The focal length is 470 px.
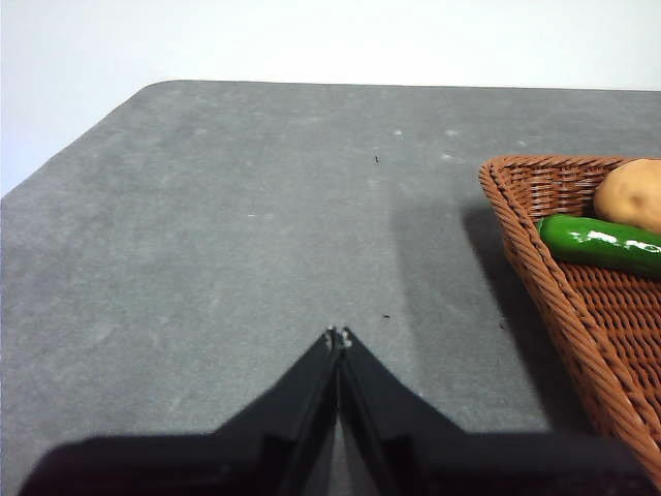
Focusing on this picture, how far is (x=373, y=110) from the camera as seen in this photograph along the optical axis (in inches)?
24.86

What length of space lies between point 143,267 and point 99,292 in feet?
0.11

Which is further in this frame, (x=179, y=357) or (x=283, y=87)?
(x=283, y=87)

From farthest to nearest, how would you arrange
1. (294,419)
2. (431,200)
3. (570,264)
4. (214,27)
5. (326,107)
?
1. (214,27)
2. (326,107)
3. (431,200)
4. (570,264)
5. (294,419)

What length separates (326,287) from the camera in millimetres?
326

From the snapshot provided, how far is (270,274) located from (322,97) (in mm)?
410

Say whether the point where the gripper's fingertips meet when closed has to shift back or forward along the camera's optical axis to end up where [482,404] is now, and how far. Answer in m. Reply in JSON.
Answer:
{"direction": "forward", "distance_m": 0.116}

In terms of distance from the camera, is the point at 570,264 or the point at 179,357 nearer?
the point at 179,357

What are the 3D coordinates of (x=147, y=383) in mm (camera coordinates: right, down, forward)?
(-103, 73, 255)

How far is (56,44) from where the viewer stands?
0.69 meters

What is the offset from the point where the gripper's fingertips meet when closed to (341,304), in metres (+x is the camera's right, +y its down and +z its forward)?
(0.002, 0.010, 0.179)

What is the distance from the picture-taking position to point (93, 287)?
32.0 cm

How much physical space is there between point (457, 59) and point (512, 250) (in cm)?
48.9

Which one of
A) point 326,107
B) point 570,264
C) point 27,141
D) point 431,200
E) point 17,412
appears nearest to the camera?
point 17,412

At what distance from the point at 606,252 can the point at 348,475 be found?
0.730ft

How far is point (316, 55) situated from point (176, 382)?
57.1cm

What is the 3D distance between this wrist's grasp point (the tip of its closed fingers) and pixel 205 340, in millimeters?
172

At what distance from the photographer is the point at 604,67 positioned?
0.70m

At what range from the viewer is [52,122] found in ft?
2.48

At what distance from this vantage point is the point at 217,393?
0.823 ft

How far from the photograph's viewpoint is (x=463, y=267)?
1.139ft

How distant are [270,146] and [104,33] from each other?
1.189 ft

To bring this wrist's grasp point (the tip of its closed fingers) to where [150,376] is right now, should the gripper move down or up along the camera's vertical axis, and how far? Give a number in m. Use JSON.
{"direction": "down", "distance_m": 0.044}

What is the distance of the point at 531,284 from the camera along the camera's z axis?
25.9 cm

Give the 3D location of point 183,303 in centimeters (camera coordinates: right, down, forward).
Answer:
(-10.2, 3.6, 30.9)

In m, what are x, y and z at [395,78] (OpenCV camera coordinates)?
(0.086, -0.259, 0.714)

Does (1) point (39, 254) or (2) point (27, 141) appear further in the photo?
(2) point (27, 141)
